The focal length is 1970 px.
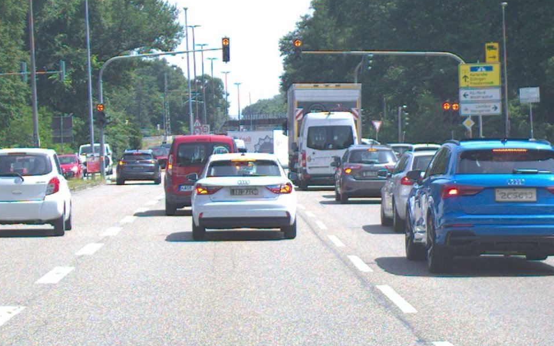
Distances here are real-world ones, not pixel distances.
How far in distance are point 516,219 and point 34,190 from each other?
12.9m

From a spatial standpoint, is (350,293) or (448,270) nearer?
(350,293)

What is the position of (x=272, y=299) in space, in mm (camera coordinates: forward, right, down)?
(19390, -47, 1235)

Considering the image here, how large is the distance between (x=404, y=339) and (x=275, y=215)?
642 inches

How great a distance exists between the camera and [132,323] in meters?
16.8

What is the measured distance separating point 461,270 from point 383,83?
51675 mm

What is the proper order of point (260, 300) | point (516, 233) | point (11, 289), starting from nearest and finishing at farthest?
point (260, 300), point (11, 289), point (516, 233)

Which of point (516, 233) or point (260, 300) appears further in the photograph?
point (516, 233)

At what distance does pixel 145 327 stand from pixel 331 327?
1541mm

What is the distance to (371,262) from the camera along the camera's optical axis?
24.8 m

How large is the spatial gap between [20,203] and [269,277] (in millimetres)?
11816

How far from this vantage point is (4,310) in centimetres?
1816

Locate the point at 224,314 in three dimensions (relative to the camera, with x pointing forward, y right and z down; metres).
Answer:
(17.54, -0.47, 1.25)

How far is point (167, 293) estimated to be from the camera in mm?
19876

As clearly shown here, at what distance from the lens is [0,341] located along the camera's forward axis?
49.9ft

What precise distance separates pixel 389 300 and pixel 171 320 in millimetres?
2929

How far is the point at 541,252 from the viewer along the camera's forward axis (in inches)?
914

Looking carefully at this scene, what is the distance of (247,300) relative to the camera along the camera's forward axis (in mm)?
19044

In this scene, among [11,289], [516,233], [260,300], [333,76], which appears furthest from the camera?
[333,76]

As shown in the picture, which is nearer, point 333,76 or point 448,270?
point 448,270

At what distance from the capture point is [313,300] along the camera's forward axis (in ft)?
62.5

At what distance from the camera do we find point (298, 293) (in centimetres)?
1976

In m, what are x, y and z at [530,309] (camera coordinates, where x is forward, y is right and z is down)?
(17.99, 2.31, 1.23)
